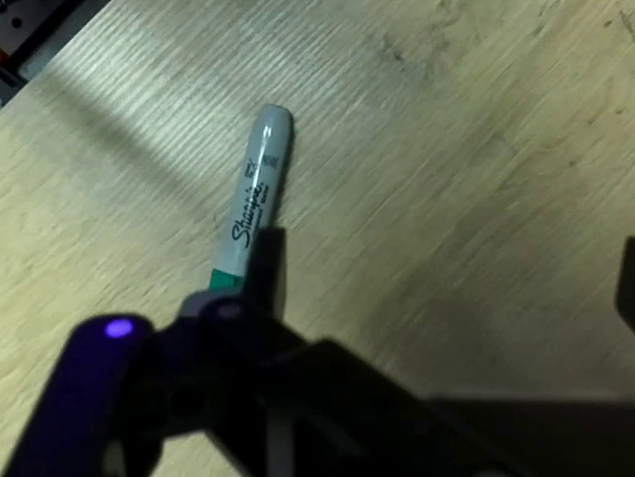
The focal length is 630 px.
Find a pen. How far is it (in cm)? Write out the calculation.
Position in the image: (252, 209)
Edges: (234, 194), (275, 206)
Apparent size = sqrt((275 - 234)^2 + (206 - 194)^2) = 43 px
Real size ≈ 2.2 cm
Depth = focal length * real size / apparent size = 630 * 2.2 / 43 = 32.2 cm
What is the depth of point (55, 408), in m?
0.089
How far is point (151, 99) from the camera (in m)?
0.329
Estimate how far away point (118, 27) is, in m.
0.332
